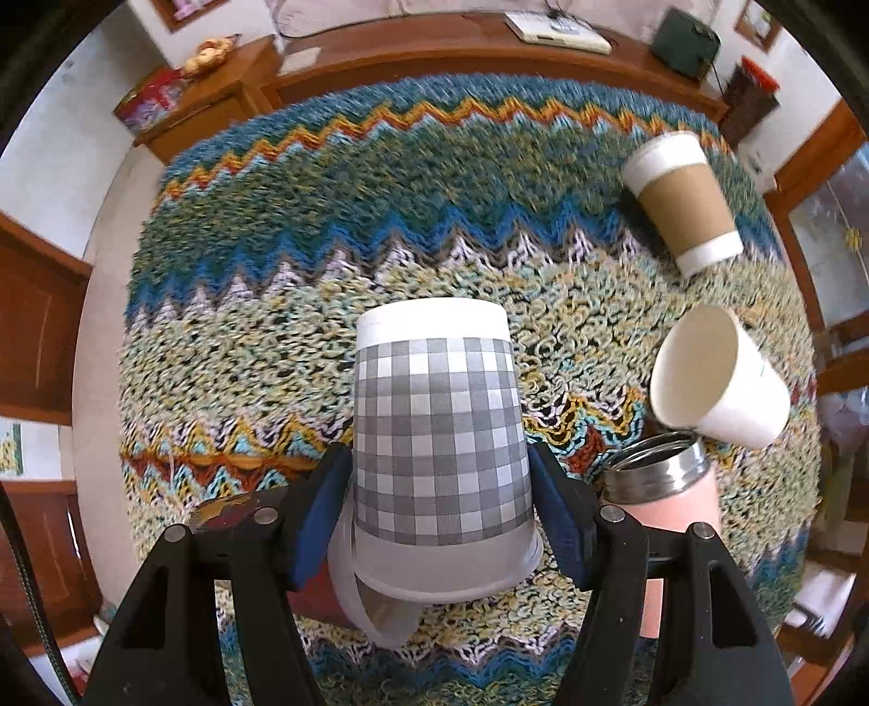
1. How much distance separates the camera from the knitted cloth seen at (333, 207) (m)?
Along the camera's viewing axis, the knitted cloth seen at (333, 207) is 0.209 metres out.
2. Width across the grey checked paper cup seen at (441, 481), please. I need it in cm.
A grasp on the grey checked paper cup seen at (441, 481) requires a jaw opening of about 5.1 centimetres.
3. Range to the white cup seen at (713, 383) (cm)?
The white cup seen at (713, 383) has a depth from the camera of 11.8 centimetres.
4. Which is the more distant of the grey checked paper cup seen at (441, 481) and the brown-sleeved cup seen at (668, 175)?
For the grey checked paper cup seen at (441, 481) versus the brown-sleeved cup seen at (668, 175), the deeper object is the brown-sleeved cup.
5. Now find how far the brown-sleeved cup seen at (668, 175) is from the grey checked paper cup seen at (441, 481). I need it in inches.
Going straight from the grey checked paper cup seen at (441, 481) to the brown-sleeved cup seen at (668, 175) covers 8.3 inches.
